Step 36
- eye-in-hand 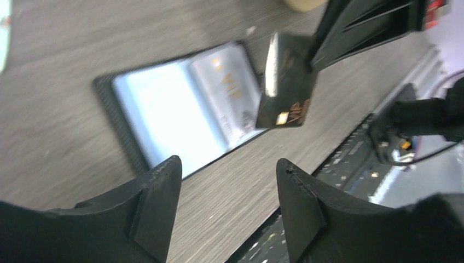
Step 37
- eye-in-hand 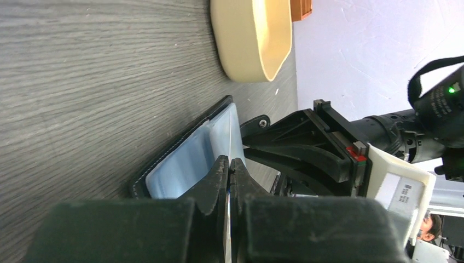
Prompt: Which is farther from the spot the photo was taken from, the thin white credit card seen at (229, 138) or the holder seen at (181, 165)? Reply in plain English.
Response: For the thin white credit card seen at (229, 138) versus the holder seen at (181, 165), the deeper object is the thin white credit card.

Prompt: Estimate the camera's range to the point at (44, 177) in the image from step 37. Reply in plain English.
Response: The distance from the camera to the point at (44, 177) in the image from step 37 is 9.0 centimeters.

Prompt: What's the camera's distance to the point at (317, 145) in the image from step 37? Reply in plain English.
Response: The point at (317, 145) in the image from step 37 sits 22.1 centimeters from the camera.

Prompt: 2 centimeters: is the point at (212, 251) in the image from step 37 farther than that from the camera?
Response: yes

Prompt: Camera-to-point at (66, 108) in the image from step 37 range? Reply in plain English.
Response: In camera coordinates, the point at (66, 108) in the image from step 37 has a depth of 9.8 centimeters.

